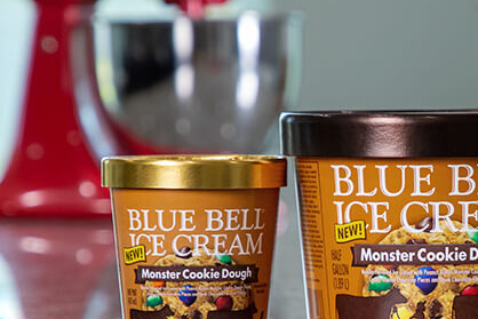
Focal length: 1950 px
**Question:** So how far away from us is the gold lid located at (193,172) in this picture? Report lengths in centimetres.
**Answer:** ~109.1 centimetres.

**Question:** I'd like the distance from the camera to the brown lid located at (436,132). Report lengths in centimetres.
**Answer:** ~107.6 centimetres.

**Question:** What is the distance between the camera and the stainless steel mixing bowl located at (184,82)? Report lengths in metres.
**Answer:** ~1.977 metres.

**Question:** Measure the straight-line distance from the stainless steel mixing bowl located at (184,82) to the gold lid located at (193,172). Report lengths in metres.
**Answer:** ~0.902 metres.

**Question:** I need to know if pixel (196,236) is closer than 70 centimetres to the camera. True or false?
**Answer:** False.

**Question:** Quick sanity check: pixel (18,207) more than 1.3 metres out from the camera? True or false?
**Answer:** True.

